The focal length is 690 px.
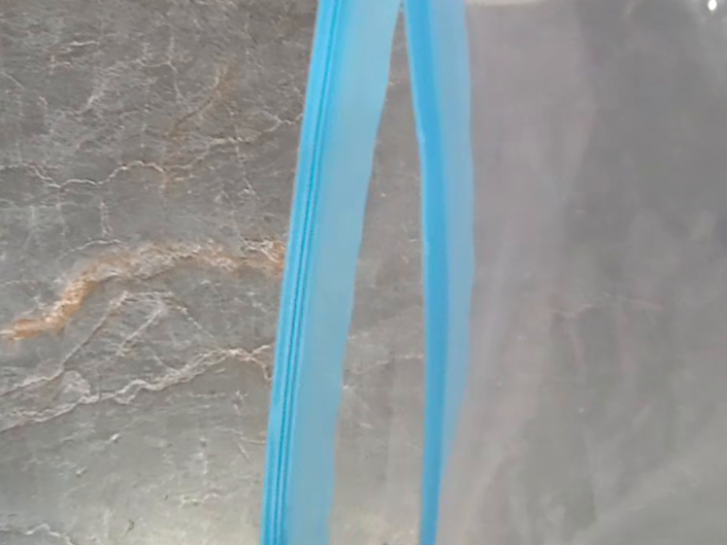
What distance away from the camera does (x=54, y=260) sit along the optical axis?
245mm

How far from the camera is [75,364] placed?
244 millimetres

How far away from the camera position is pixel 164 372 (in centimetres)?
23.8

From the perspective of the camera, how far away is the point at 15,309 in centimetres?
24.8

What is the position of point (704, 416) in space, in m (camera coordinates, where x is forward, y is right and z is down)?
(0.207, 0.104, 0.040)

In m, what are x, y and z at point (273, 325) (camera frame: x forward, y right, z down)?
(0.230, -0.028, 0.015)

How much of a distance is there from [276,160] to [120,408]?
0.306 feet

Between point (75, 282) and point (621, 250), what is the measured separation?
7.08 inches

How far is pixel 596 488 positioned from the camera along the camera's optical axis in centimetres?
21.3

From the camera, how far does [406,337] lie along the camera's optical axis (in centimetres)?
22.3

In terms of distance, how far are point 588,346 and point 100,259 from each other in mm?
162

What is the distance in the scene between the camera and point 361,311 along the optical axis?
0.740ft

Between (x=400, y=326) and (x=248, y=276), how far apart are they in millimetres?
53

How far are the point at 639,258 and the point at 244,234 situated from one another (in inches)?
4.97

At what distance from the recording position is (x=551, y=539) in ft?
0.705

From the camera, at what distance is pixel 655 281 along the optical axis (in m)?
0.208

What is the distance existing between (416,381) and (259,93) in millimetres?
102

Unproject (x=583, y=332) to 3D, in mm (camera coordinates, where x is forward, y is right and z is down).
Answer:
(212, 69, 17)
